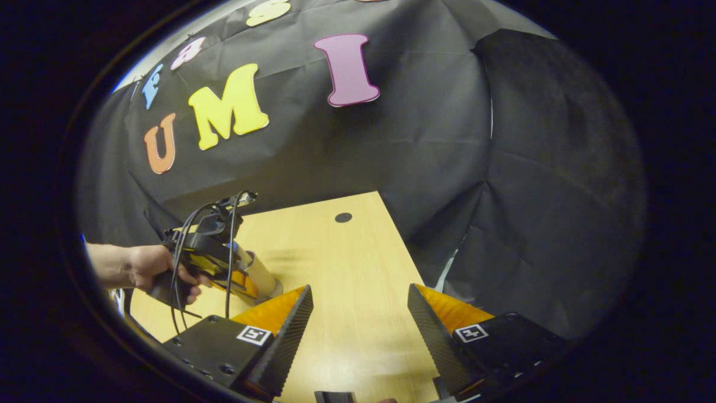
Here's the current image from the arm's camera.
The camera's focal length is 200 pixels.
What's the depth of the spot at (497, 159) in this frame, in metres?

0.515 metres, roughly.

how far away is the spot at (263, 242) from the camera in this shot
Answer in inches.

Somewhere near 20.8 inches.

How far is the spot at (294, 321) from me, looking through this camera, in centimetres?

About 9.3 centimetres.

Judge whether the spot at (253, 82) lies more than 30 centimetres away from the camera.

yes

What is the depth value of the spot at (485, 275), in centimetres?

Maybe 64.0 centimetres.

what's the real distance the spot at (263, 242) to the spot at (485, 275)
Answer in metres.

They're about 0.894 metres apart.

